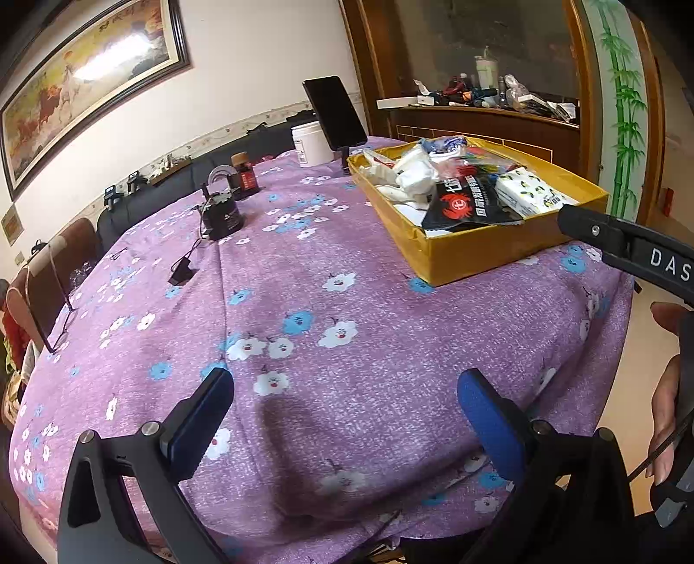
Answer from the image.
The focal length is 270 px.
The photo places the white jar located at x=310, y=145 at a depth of fifty-four centimetres.
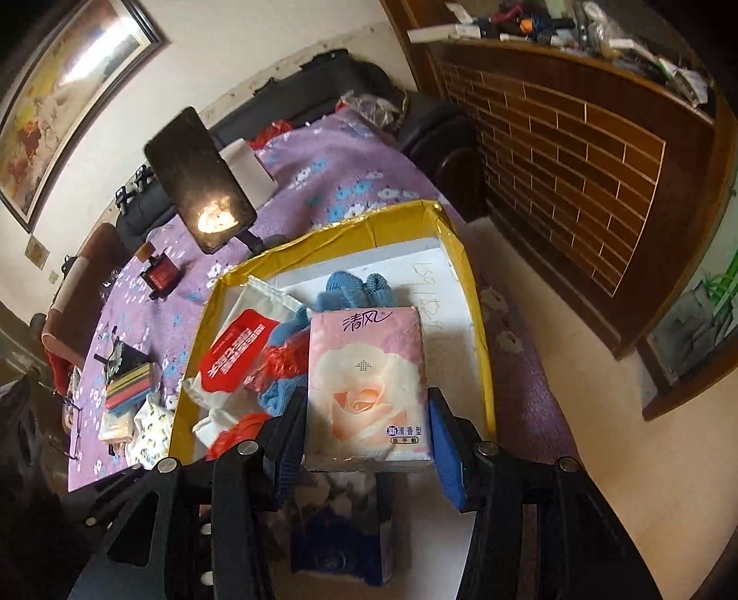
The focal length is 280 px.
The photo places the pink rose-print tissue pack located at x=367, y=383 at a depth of eleven centimetres.
